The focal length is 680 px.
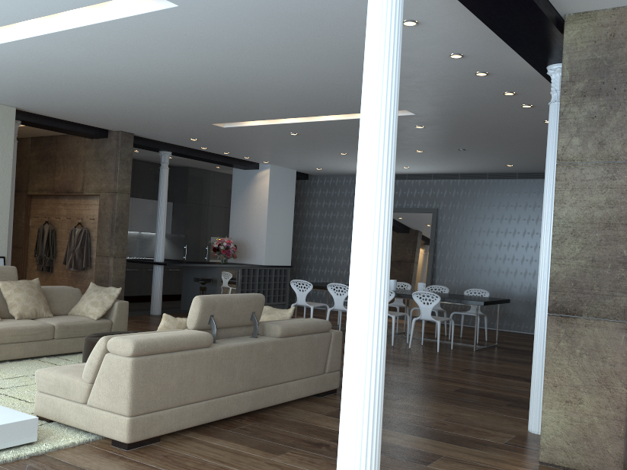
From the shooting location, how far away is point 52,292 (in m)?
7.81

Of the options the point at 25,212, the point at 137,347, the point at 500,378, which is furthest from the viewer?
the point at 25,212

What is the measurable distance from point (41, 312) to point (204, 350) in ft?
11.4

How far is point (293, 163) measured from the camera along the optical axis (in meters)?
13.4

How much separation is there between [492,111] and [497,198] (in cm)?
560

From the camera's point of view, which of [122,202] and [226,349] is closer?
[226,349]

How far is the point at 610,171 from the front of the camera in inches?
170

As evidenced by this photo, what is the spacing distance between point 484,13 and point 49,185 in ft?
29.9

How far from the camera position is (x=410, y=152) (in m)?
11.1

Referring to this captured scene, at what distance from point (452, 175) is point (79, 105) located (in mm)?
7545

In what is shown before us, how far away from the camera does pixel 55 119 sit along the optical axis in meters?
9.89

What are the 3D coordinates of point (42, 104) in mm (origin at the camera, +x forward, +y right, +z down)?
(8769, -3526, -1693)

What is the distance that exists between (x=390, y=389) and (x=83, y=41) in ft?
14.0

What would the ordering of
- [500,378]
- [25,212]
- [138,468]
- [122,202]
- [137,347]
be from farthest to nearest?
[25,212] > [122,202] > [500,378] > [137,347] > [138,468]

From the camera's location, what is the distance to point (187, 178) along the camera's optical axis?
15.0 meters

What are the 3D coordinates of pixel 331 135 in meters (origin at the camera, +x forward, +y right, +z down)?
(9.90, 0.26, -1.45)

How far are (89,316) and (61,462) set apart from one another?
12.9ft

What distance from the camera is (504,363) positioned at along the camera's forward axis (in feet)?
28.7

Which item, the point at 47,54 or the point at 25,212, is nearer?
the point at 47,54

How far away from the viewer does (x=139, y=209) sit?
14.4 m

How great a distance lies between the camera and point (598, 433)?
14.1 feet

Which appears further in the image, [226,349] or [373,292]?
[226,349]

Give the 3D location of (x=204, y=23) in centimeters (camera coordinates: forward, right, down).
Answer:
(515, -83, -160)
